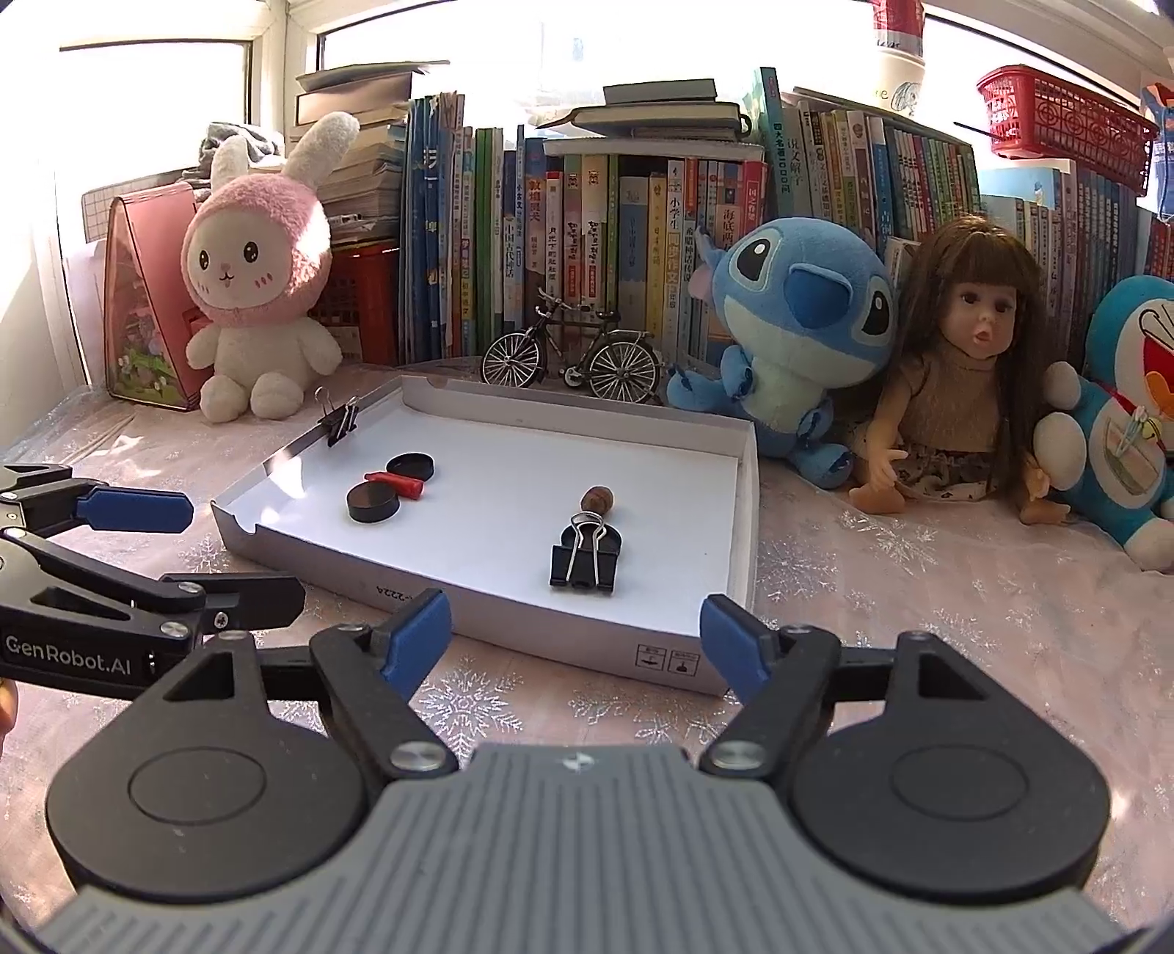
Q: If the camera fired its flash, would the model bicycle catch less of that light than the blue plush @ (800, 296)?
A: yes
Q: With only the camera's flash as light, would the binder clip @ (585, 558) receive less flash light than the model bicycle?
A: no
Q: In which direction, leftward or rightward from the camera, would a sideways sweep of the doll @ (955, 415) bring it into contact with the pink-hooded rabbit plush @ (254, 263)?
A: leftward
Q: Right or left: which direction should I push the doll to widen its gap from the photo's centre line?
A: right
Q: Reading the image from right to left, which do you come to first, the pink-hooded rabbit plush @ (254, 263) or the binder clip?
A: the binder clip
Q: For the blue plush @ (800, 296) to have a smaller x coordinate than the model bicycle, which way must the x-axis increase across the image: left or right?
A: left
